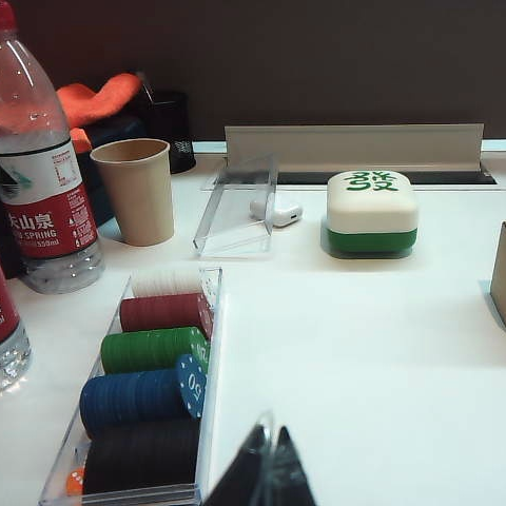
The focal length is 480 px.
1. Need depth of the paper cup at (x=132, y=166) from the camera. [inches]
17.5in
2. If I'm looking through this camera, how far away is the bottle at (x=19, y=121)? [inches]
13.8in
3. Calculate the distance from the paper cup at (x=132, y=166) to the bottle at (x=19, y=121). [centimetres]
10.7cm
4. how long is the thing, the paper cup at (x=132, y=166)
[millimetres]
109mm
